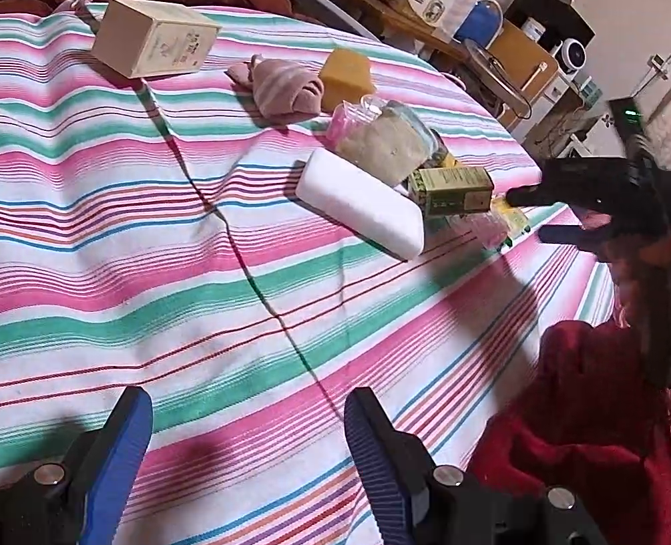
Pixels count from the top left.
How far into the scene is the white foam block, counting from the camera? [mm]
271
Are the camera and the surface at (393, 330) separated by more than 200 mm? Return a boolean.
true
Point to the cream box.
(155, 36)
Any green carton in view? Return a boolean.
true
